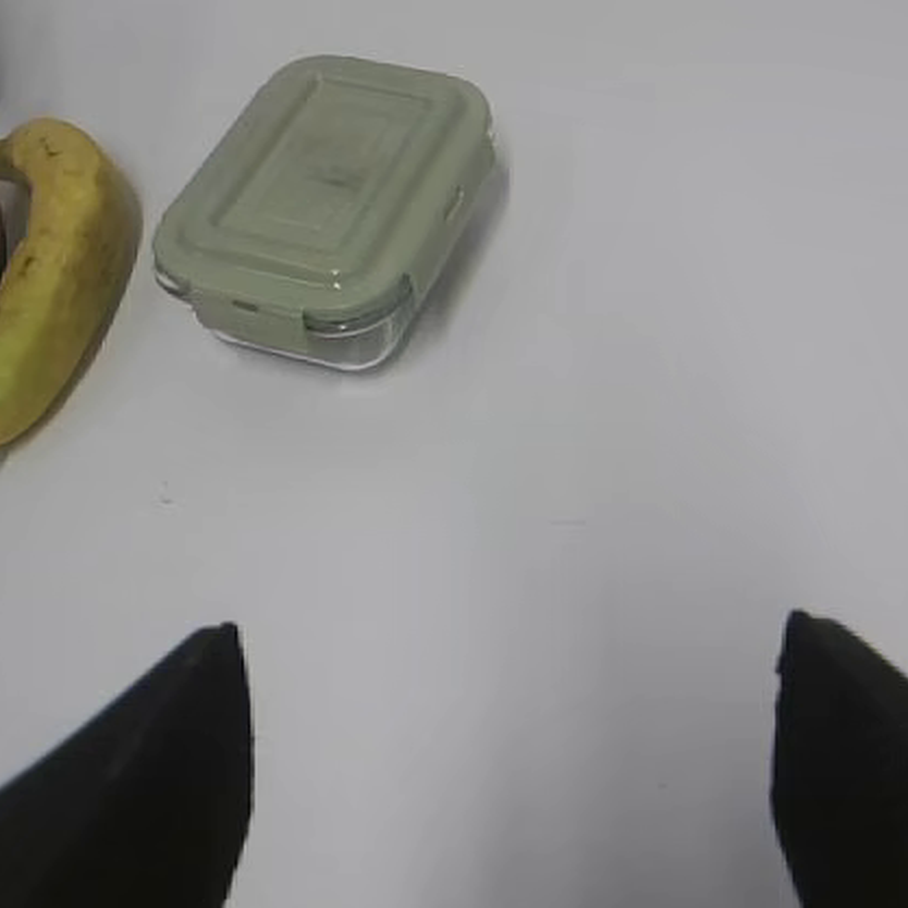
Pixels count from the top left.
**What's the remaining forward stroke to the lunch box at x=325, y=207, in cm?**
31.1cm

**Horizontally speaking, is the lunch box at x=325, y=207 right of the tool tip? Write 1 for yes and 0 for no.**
0

